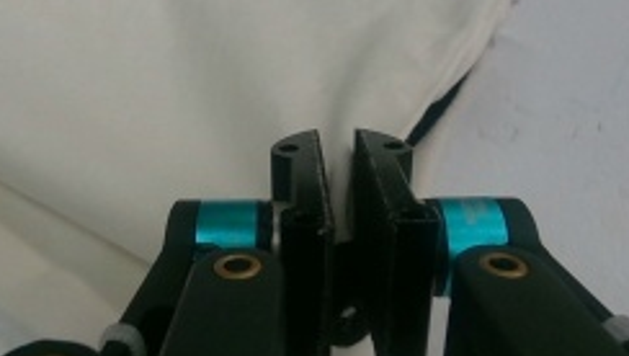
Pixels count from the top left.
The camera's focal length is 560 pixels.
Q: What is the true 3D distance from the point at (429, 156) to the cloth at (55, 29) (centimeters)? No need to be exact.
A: 15 cm
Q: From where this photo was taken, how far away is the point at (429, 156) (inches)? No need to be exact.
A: 7 in
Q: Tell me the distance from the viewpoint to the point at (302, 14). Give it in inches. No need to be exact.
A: 8 in
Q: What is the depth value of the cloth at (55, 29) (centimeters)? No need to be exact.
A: 21 cm
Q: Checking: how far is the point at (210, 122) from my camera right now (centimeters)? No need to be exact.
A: 18 cm
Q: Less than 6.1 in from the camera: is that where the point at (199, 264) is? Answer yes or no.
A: Yes
